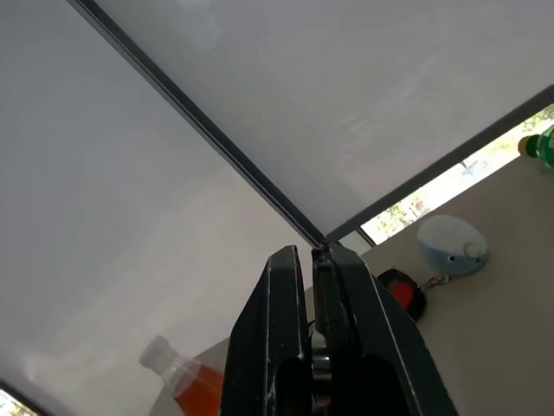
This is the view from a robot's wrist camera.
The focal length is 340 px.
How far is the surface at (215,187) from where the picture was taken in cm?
About 86.6 centimetres

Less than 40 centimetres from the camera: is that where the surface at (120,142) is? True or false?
False

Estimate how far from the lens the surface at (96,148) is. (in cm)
About 85.3 centimetres

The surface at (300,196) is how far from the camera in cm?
About 84.2 centimetres

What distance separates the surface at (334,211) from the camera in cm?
About 83.9 centimetres

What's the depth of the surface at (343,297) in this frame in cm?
About 7.3 centimetres

